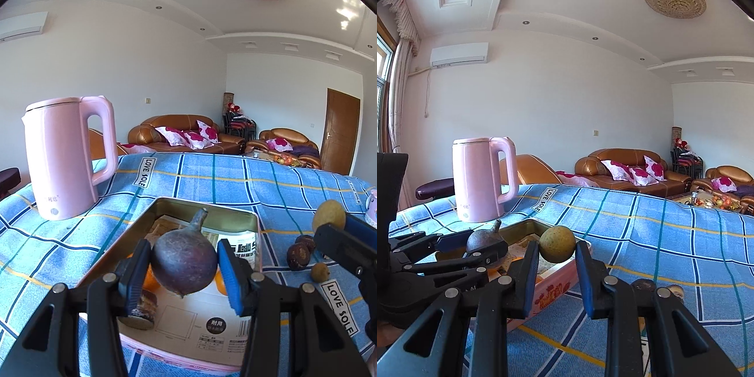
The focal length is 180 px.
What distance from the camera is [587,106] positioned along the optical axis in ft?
8.585

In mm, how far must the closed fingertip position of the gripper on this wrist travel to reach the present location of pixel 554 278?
85

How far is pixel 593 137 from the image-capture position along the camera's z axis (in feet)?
9.077

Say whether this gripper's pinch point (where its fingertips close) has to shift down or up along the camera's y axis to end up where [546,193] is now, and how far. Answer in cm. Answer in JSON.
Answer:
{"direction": "up", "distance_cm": 3.0}

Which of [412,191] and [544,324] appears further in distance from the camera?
[412,191]

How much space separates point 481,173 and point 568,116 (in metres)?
2.373

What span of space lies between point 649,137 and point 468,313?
3906 millimetres

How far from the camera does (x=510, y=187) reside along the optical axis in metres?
0.427

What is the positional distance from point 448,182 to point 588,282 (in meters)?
2.082

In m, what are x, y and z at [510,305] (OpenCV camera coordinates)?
(-0.022, 0.048, 0.060)

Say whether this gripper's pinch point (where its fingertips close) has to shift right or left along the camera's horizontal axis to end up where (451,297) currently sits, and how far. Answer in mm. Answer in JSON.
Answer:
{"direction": "left", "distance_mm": 43}

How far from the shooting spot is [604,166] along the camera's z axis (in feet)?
8.024

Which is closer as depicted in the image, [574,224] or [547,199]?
[574,224]

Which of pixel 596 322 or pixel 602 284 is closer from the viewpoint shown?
pixel 602 284

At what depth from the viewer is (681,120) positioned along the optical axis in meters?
3.516

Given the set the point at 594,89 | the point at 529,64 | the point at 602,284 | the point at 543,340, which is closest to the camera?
the point at 602,284

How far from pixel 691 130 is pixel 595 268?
4628 millimetres

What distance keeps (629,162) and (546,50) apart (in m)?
2.245

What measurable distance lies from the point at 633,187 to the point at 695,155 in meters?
2.369

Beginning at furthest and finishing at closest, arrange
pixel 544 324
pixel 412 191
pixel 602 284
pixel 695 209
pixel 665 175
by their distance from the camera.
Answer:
pixel 665 175 > pixel 412 191 > pixel 695 209 > pixel 544 324 > pixel 602 284

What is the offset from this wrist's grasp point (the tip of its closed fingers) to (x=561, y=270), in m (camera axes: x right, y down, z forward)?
(0.002, 0.052, 0.069)

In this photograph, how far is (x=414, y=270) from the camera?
8.0 centimetres

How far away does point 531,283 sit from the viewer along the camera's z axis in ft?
0.269

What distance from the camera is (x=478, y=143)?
38.1 centimetres

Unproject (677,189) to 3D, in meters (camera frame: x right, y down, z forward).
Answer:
(1.860, -0.021, 2.544)

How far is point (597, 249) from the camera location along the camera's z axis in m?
0.311

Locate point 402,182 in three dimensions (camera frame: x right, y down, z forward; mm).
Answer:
(-1789, -102, 1361)
